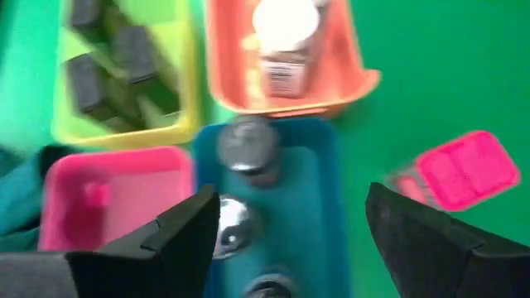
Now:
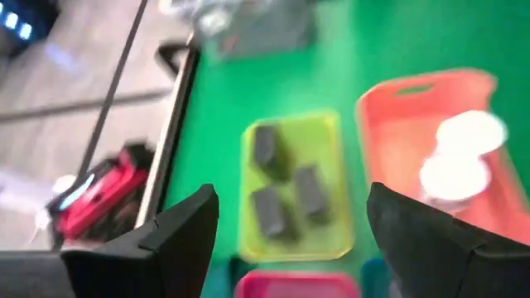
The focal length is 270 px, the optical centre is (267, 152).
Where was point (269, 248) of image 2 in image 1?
[100, 131]
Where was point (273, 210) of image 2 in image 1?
[91, 77]
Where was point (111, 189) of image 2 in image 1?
out of view
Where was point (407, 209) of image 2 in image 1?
on the gripper
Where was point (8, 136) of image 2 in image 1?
out of view
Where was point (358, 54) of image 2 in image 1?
out of view
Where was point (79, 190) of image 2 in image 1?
out of view
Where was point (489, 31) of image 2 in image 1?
out of view
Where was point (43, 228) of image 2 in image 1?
out of view
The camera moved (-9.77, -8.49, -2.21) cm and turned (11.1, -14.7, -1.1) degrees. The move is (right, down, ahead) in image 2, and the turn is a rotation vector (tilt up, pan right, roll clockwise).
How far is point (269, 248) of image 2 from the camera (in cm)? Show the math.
In image 1: (100, 131)
Lens distortion: small
Without the rotation = (100, 131) rotated by (-11.1, 14.7, 1.1) degrees = (184, 181)
Shift in x = 184 - 269 = -85 px
Pixels from centre = 184 - 267 = -83 px
Depth = (focal length * move right - pixels from centre * move ahead) / shift = (270 * (-9.77) - (-83) * (-2.21)) / (-85) = (-2637.9 - 183.43) / (-85) = -2821.33 / (-85) = 33.2 cm
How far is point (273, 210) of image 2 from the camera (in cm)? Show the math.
In image 1: (91, 77)
Lens distortion: small
Without the rotation = (91, 77) rotated by (-11.1, 14.7, 1.1) degrees = (182, 134)
Shift in x = 182 - 273 = -91 px
Pixels from centre = 182 - 267 = -85 px
Depth = (focal length * move right - pixels from centre * move ahead) / shift = (270 * (-9.77) - (-85) * (-2.21)) / (-91) = (-2637.9 - 187.85) / (-91) = -2825.75 / (-91) = 31.1 cm
